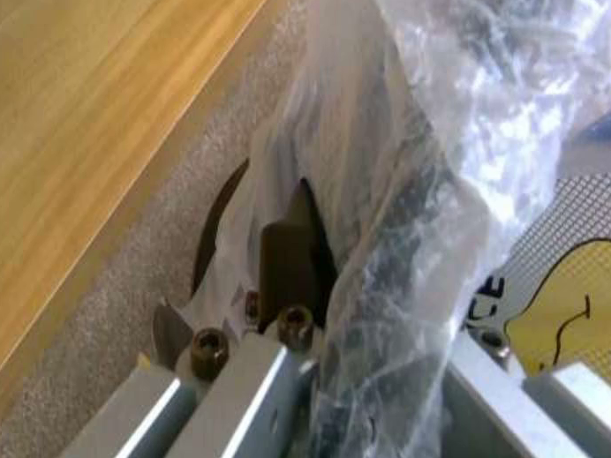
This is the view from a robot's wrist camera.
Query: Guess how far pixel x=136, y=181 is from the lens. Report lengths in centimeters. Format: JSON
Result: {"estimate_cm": 30.6}
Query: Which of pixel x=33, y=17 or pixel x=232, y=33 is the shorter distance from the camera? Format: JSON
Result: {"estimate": "pixel x=33, y=17"}
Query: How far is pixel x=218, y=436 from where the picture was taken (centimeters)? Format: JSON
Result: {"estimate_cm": 7.6}
